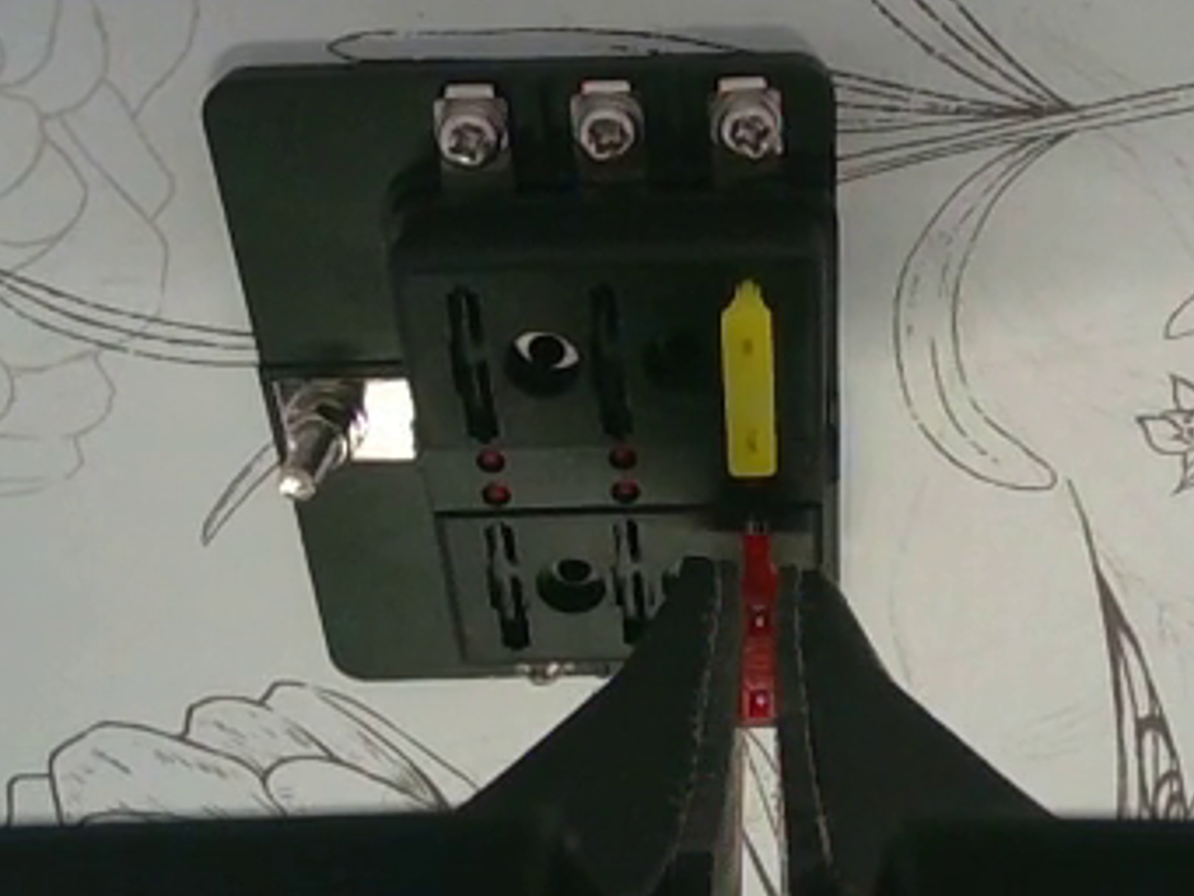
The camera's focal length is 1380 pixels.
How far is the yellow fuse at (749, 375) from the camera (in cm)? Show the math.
Physical size ≈ 2.1 cm
Edges: (749, 281), (749, 477)
Size in the image = 477 - 281 = 196 px
Distance from the camera = focal length × physical size / size in the image = 1380 × 2.1 / 196 = 14.8 cm
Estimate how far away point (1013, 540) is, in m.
0.188
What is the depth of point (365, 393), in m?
0.168
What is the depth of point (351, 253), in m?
0.159
